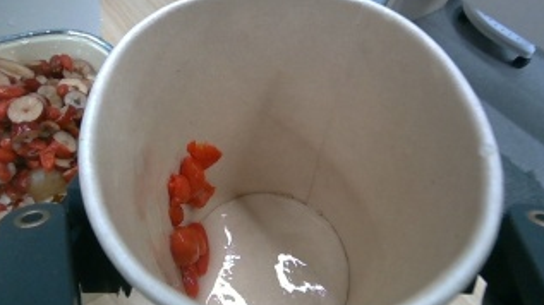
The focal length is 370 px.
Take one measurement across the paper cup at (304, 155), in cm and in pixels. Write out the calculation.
Actual span ≈ 7.9 cm
Edge pixels: (79, 155), (498, 155)
Span in pixels = 498 - 79 = 419 px
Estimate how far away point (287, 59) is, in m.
0.122
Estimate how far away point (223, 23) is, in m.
0.106
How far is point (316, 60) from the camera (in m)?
0.119
